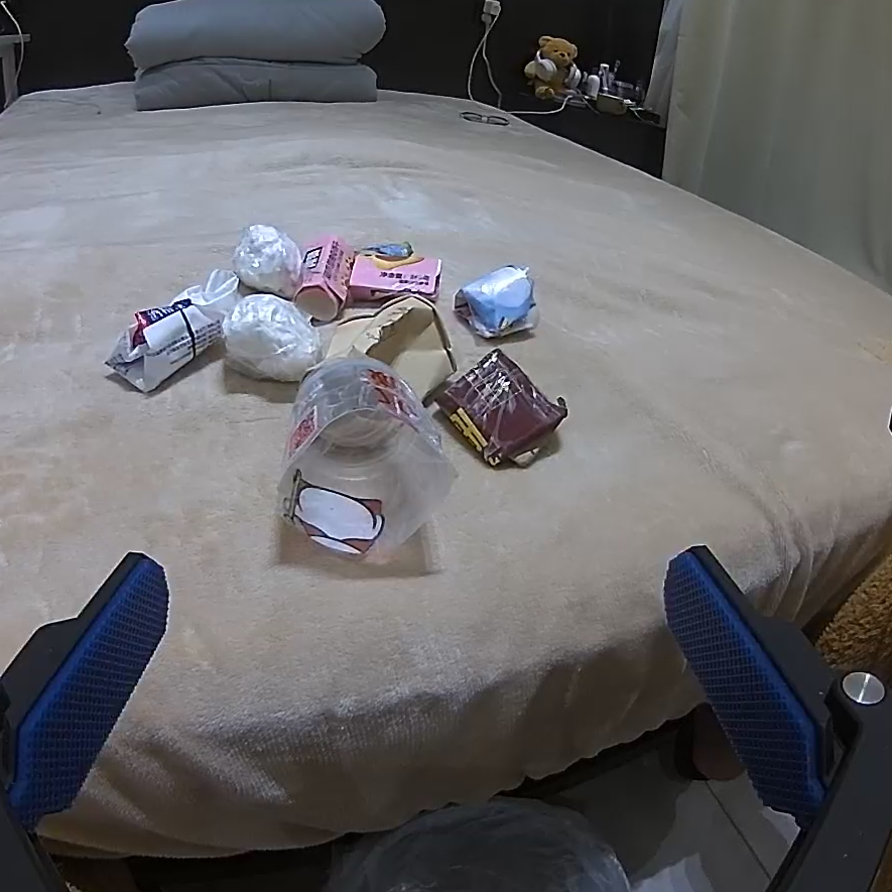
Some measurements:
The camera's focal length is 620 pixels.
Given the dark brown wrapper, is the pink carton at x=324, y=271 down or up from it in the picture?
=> Up
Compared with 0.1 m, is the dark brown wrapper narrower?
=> Yes
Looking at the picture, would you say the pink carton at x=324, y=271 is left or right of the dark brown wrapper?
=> Left
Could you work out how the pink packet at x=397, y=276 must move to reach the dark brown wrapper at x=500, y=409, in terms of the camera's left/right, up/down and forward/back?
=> 0.060 m to the right, 0.091 m down and 0.096 m back
